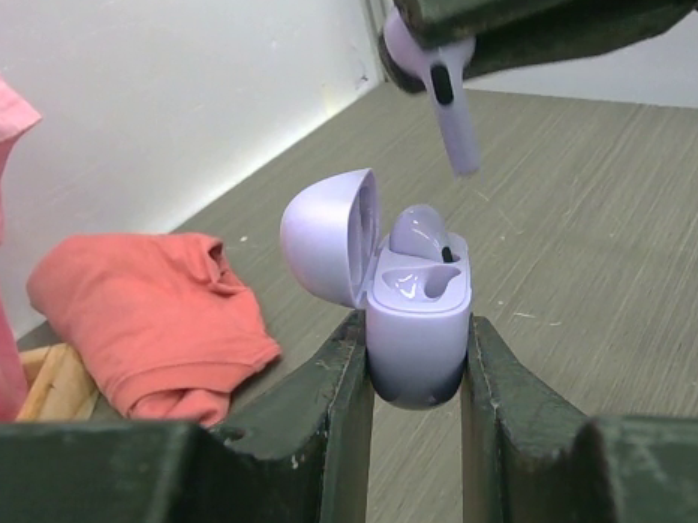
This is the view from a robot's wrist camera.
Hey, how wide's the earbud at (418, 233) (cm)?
1.2 centimeters.
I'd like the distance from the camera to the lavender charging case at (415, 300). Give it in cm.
11.0 centimeters.
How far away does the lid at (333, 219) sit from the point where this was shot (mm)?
110 millimeters.
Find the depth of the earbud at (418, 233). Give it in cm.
12.8 centimeters.
